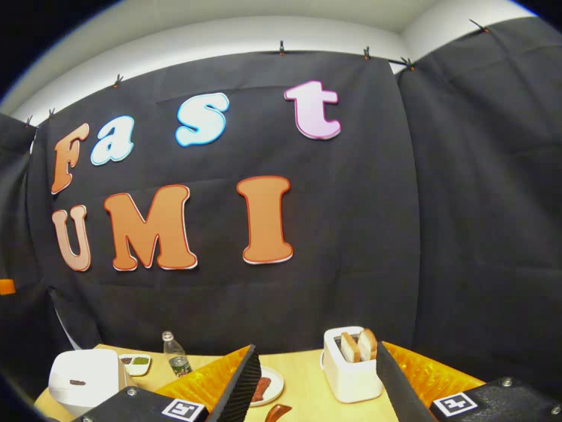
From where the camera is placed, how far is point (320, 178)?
760 mm

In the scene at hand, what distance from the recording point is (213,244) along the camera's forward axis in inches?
28.88

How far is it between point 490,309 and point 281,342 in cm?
69.9

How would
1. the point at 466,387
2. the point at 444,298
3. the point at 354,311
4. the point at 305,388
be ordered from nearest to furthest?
1. the point at 466,387
2. the point at 305,388
3. the point at 444,298
4. the point at 354,311

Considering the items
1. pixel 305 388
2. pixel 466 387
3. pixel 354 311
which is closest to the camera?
pixel 466 387

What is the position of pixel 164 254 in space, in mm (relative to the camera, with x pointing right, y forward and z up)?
(-393, 723, -147)

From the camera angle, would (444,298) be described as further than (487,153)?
Yes

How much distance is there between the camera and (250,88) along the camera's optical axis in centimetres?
76.8

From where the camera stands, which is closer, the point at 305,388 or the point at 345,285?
the point at 305,388

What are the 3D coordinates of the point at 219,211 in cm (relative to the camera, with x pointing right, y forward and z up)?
(-19.2, 73.9, 0.1)

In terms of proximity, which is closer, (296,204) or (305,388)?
(305,388)

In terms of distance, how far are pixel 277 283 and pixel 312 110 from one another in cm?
67.5

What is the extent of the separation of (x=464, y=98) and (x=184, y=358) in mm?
1232

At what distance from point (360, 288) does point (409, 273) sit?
0.200 metres

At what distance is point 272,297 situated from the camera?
2.409 ft

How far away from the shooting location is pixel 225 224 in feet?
2.424

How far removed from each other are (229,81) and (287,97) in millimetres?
234

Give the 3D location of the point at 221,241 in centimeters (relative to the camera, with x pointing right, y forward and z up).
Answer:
(-18.9, 73.5, -10.5)

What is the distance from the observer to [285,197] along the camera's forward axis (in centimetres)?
75.3

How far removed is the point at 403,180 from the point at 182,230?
770 millimetres

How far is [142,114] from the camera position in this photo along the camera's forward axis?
2.446 ft

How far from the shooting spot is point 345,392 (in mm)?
360

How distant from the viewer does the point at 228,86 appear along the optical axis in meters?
0.765
